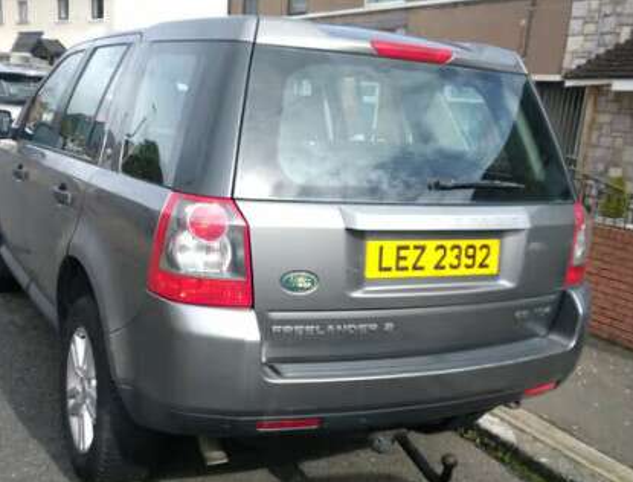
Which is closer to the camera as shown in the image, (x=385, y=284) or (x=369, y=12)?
(x=385, y=284)

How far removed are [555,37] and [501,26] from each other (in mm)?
1445

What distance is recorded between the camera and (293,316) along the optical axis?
245 cm

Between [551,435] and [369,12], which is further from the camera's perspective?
[369,12]

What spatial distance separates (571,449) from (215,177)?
255 centimetres

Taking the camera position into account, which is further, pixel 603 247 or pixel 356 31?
pixel 603 247

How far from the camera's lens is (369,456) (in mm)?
3627

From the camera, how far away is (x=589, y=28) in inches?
508

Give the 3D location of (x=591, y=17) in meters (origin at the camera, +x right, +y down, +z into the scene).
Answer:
(4.60, -3.75, 12.86)

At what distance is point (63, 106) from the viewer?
4029 mm

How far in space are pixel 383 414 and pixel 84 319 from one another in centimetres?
131

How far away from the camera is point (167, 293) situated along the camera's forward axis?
94.5 inches

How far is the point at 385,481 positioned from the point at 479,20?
13.4m

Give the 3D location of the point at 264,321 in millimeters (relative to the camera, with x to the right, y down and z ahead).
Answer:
(-175, 268, 2419)

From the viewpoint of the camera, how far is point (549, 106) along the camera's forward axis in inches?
549

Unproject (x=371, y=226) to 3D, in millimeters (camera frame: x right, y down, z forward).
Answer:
(185, -48, 2510)

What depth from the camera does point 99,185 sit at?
3.03 m

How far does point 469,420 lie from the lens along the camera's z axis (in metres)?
3.37

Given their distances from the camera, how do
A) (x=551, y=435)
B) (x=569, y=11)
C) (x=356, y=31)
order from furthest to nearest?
(x=569, y=11) > (x=551, y=435) > (x=356, y=31)

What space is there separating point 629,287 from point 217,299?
13.9 feet

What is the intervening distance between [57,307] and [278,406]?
1.55 m

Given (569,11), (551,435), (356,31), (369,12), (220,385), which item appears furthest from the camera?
(369,12)

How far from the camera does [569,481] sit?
350 centimetres
